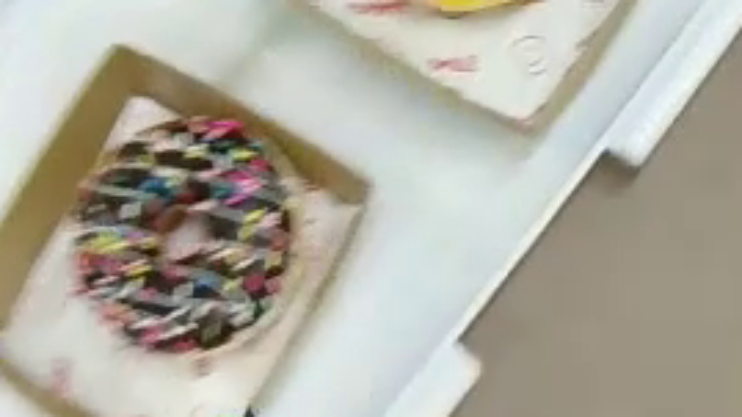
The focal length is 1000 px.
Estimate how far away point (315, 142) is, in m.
0.405
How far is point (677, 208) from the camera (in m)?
0.405
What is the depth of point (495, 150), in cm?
40.4
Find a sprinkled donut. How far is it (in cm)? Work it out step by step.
Pixel: (197, 180)
Endpoints: (182, 120), (182, 352)
Size in the image = 352 - 120 = 232 px
Actual size: about 8.9 cm
Distance = focal length * actual size / size in the image = 1000 * 8.9 / 232 = 38.4 cm
